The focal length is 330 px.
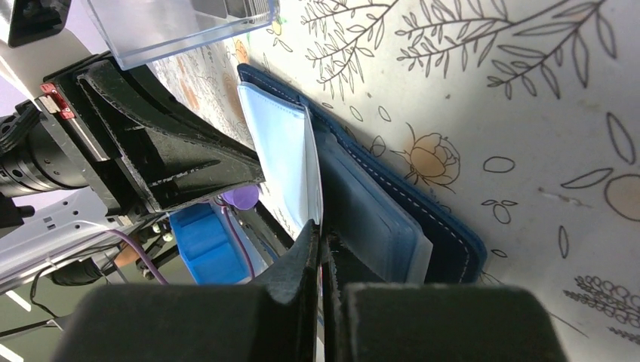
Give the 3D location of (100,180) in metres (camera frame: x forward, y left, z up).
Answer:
(0.200, 0.138, 0.003)

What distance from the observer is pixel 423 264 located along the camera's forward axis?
110mm

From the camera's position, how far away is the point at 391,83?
0.096m

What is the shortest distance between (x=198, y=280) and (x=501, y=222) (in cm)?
80.4

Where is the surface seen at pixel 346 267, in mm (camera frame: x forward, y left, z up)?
(89, -6, -23)

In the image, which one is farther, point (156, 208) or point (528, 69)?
point (156, 208)

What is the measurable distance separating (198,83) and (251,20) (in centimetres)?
22.7

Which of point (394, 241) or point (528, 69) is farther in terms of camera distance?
point (394, 241)

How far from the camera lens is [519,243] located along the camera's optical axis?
0.270 feet

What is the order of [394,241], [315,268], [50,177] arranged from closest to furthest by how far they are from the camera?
1. [315,268]
2. [394,241]
3. [50,177]

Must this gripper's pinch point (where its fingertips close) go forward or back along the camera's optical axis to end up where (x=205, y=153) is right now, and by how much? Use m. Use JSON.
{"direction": "forward", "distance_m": 0.068}

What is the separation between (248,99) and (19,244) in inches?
16.54

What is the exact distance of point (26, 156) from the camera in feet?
0.664

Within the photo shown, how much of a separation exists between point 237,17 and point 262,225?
273 millimetres

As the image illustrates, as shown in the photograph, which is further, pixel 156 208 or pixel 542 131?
pixel 156 208

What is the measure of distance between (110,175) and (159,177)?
2.8 centimetres

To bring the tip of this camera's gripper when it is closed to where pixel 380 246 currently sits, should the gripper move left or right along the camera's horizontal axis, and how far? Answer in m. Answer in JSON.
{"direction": "right", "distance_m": 0.022}

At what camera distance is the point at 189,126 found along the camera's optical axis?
0.702ft

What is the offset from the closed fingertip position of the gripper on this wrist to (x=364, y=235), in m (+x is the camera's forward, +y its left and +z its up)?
(-0.018, -0.018, -0.002)

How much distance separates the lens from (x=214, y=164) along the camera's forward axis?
8.76 inches

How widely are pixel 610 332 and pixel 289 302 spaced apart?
0.078 m

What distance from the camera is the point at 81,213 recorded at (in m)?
0.424

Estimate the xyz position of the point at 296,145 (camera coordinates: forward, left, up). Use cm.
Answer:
(16.4, 1.4, 2.0)

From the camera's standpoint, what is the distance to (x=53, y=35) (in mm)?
185

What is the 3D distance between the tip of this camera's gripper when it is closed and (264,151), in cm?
7.2

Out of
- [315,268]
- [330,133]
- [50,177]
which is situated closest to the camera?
[315,268]

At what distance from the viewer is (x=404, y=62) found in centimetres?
8.8
